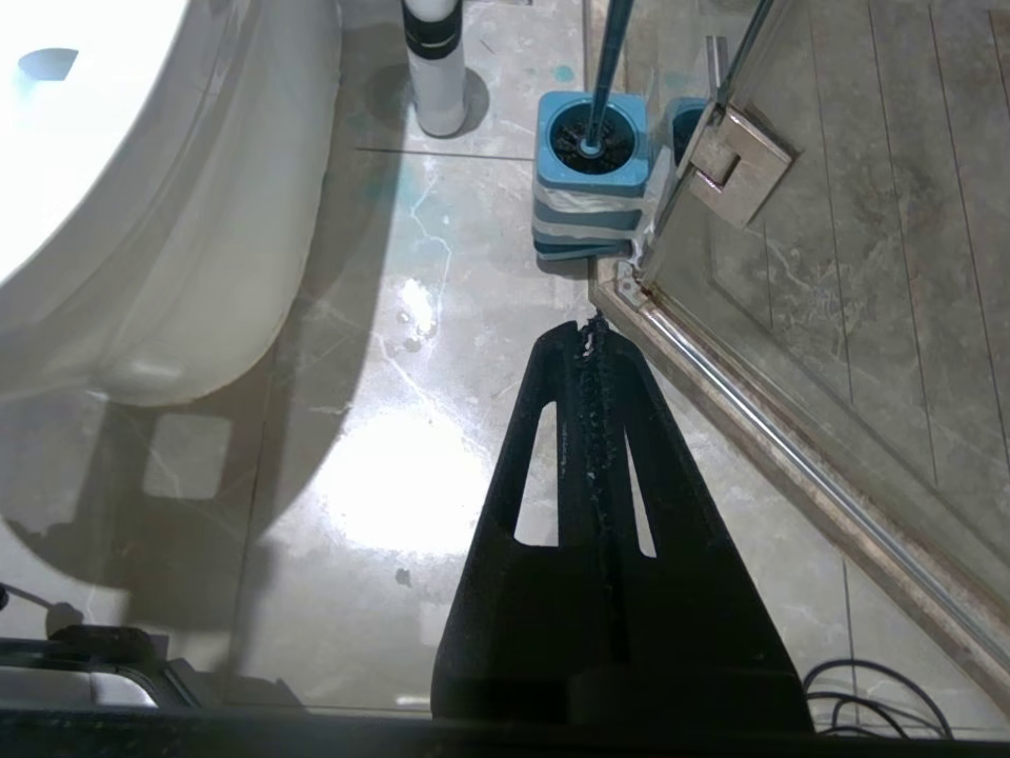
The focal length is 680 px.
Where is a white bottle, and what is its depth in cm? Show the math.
Pixel: (442, 64)
Endpoints: (410, 69), (464, 65)
Apparent size = sqrt((464 - 410)^2 + (69 - 65)^2) = 54 px
Physical size ≈ 5.4 cm
Distance from the camera = focal length * physical size / apparent size = 680 * 5.4 / 54 = 68.0 cm
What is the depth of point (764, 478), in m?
0.650
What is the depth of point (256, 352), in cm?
67.0
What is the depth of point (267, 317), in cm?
65.0
